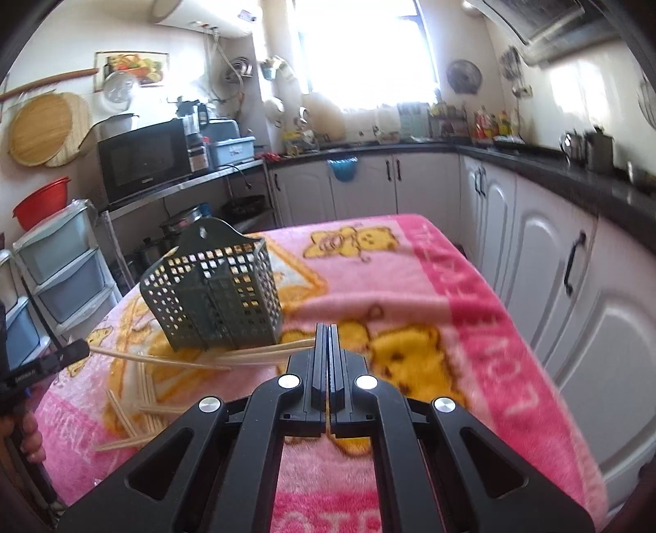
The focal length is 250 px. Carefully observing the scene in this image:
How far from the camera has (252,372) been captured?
272mm

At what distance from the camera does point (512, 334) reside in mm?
242

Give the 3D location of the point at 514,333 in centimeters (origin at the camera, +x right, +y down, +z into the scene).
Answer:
(23.6, 7.9, 24.2)

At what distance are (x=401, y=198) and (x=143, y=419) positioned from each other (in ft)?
5.15

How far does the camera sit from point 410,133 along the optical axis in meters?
1.67

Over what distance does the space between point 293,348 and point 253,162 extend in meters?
1.46

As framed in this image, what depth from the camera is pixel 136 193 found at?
0.73 metres

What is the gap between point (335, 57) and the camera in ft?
5.33

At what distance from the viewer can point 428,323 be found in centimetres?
29.5

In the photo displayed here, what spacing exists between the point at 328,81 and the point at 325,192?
1.15m

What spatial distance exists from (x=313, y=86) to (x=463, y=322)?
230.2 cm

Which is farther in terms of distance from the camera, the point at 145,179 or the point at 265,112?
the point at 265,112

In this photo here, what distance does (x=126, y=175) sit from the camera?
2.223 ft

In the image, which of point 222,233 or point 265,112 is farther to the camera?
point 265,112

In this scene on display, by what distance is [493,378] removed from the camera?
0.20 metres

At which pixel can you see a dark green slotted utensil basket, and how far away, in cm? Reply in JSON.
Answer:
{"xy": [217, 294], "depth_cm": 27.2}

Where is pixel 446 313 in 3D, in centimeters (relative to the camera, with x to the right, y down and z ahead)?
(15.6, 5.7, 29.5)
